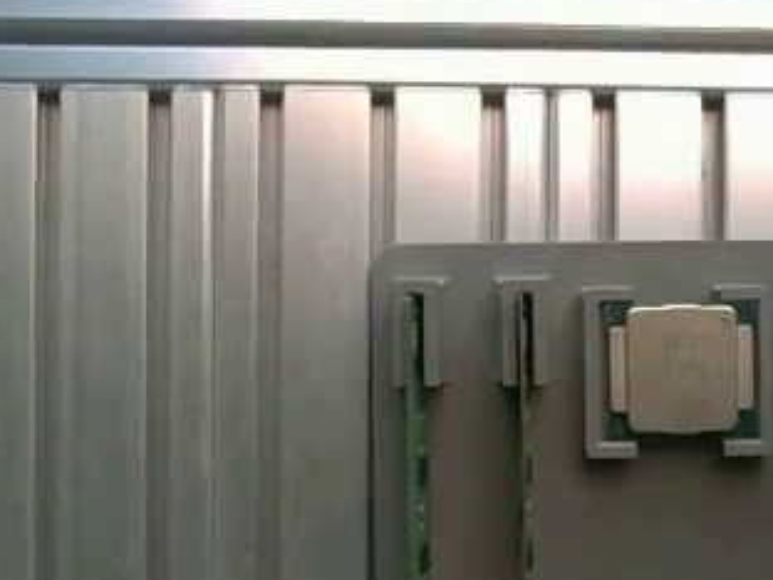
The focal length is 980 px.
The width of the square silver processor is 3.9 centimetres.
